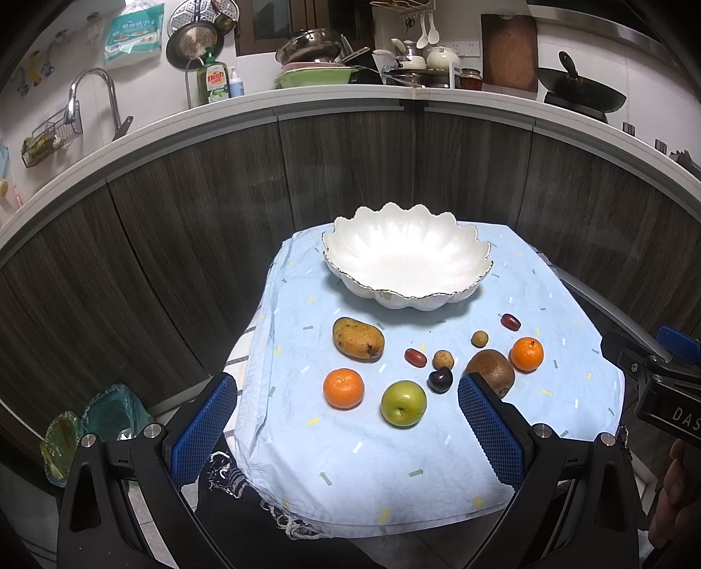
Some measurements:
Along the camera's viewing axis, the white bowl @ <408, 258> is 49.3cm out.
The spot at <564, 313> sits 35.1cm from the camera.
Relative to the spot at <150, 167>, the spot at <309, 163> is further back by 21.3cm.
Of the pair the spot at <402, 419> and the spot at <187, 430>, the one farther out is the spot at <402, 419>.
The spot at <191, 413> appears at a camera distance of 7.4cm.
In this image, the depth of the spot at <190, 453> is roughly 6.4cm.
